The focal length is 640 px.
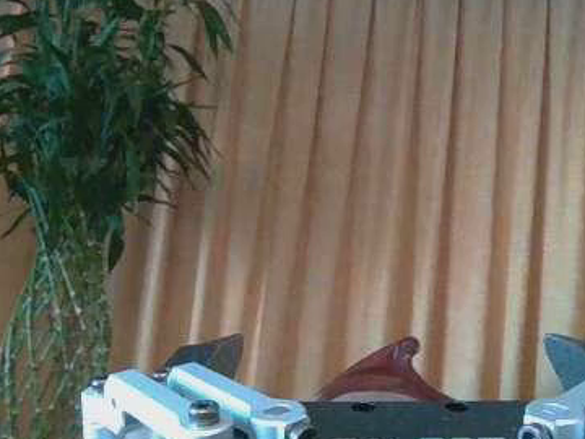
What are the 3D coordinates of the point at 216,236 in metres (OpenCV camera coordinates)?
(-0.298, 0.066, 2.624)

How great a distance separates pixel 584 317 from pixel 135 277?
1.75 meters

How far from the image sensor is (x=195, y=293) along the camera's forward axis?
8.522 ft

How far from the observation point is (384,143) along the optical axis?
2.51 metres

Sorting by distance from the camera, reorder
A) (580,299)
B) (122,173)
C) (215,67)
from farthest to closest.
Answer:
(215,67)
(580,299)
(122,173)

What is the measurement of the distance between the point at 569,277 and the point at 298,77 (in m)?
1.33

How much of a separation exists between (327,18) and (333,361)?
4.549ft

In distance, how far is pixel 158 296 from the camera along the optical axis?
2634mm

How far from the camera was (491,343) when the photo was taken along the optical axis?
2.34 metres

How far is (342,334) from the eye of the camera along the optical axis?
8.152 feet

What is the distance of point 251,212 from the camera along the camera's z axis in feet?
8.55

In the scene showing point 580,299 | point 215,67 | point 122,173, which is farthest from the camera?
point 215,67

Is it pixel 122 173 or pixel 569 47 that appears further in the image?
pixel 569 47

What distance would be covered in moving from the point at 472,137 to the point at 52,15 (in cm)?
151.4

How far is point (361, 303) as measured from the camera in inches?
97.29

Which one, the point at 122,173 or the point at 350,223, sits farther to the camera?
the point at 350,223

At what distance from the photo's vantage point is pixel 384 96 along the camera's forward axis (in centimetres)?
253.4

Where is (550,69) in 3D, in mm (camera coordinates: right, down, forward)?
(1013, -593, 2408)

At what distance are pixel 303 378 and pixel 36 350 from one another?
969 millimetres

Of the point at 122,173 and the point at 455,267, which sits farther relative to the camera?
the point at 455,267

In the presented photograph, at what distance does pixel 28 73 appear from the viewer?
75.67 inches

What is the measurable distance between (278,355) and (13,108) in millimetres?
1282

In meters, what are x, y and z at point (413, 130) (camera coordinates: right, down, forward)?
(0.480, -0.352, 2.496)
